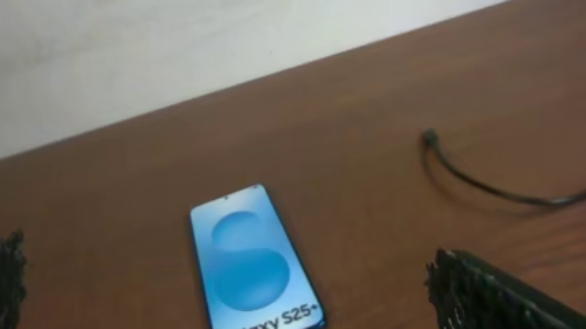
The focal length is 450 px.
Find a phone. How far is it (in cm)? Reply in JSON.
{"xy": [260, 298], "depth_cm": 30.6}
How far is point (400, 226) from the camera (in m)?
0.341
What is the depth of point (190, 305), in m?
0.329
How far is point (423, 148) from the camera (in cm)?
41.4
